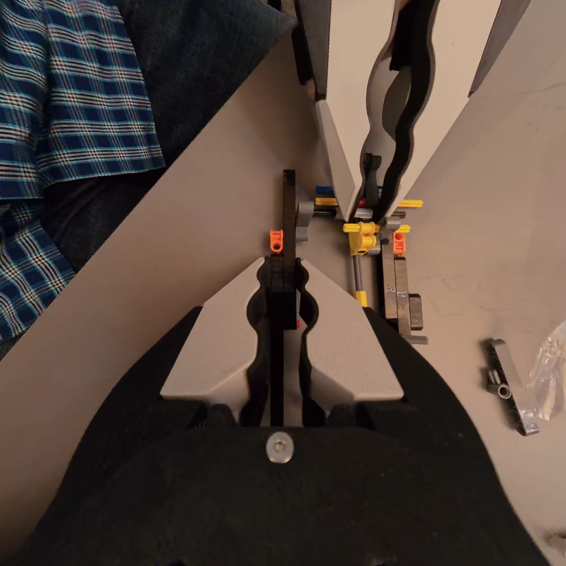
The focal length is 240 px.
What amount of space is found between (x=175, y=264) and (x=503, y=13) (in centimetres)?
19.7

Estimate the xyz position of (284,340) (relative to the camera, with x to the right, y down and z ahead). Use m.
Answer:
(0.001, 0.037, 0.154)

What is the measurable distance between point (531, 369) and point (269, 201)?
19.8 cm

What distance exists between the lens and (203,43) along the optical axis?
217 millimetres

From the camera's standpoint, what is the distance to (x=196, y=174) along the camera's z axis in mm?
169

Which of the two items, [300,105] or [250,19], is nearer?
[300,105]

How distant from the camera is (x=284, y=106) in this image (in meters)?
0.17

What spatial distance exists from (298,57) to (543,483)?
28.0cm

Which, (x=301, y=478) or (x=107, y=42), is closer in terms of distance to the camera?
(x=301, y=478)

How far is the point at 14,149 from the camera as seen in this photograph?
0.14 metres

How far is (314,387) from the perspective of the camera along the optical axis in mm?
72

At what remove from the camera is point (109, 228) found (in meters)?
0.21

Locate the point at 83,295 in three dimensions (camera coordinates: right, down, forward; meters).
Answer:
(-0.135, 0.008, 0.161)

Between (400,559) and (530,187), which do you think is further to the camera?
(530,187)

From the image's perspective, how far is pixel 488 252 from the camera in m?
0.16

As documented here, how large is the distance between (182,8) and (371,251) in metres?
0.27

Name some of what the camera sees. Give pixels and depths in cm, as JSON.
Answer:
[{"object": "small orange connector", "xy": [276, 241], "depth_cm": 14.8}, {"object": "long black beam", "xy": [289, 214], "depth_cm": 15.3}]

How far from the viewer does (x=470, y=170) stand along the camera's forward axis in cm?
16.4
